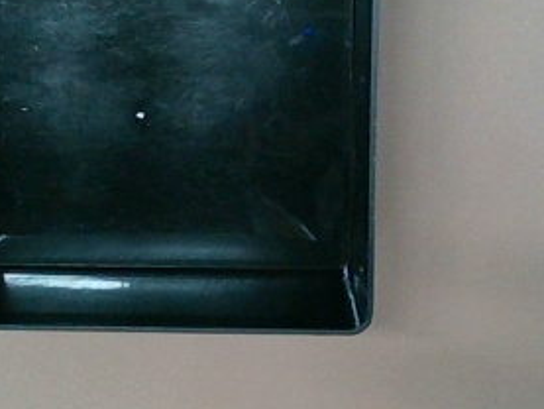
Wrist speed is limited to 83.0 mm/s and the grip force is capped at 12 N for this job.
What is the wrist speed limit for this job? The wrist speed limit is 83.0 mm/s.
From the camera, how far is the box at pixel (140, 154)? 0.552 m.
i need the depth for pixel (61, 128) 0.551 m.
Identify the one closer to the camera: pixel (417, 384) or pixel (57, 319). Pixel (57, 319).
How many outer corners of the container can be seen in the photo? One outer corner can be seen.
How far back from the lens is pixel (197, 345)? 0.582 m.
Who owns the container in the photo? Can't tell from the photo.
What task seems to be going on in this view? No clear task is visible; the camera is just looking at part of a dark, nearly empty container.
